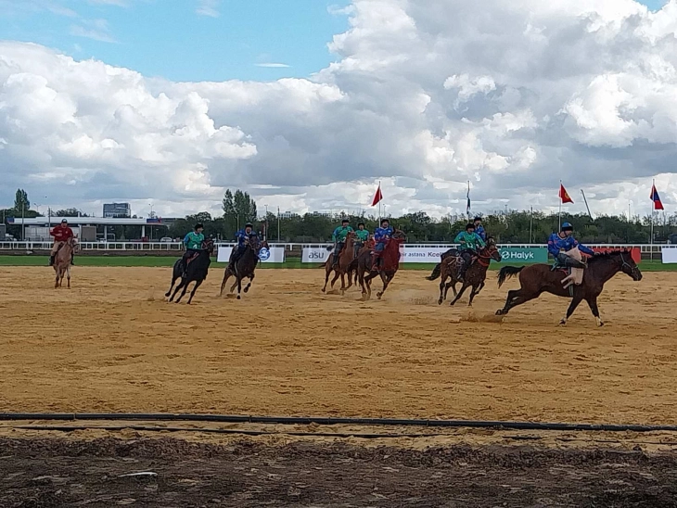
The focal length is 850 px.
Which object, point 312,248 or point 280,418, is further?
point 312,248

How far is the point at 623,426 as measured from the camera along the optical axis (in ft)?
27.5

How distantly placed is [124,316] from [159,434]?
11.1m

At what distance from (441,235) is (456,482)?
6018 centimetres

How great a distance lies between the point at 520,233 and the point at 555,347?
179ft

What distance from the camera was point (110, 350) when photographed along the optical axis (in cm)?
1369

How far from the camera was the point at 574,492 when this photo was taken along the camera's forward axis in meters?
6.41

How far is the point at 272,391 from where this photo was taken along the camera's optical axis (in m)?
10.4

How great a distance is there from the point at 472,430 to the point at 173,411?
326 centimetres

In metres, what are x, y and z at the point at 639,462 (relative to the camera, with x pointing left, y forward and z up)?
(-2.58, 7.23, -1.78)

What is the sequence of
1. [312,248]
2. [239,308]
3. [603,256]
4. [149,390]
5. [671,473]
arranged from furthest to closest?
[312,248] > [239,308] > [603,256] > [149,390] > [671,473]

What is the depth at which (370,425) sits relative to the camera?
8570 millimetres

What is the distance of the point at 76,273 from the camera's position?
36781 mm

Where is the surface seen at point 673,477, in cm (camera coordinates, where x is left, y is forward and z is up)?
(-269, 678, -180)

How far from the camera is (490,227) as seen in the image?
2611 inches

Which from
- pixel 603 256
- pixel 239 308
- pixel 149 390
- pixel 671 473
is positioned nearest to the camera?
pixel 671 473

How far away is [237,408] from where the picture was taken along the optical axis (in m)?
9.41

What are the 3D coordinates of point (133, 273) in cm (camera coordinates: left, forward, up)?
(892, 3669, -87)

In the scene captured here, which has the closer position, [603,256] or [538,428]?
[538,428]

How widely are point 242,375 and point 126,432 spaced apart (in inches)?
131

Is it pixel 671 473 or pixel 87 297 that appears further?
pixel 87 297

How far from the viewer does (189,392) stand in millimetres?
10375

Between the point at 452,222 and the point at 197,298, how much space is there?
49.4m
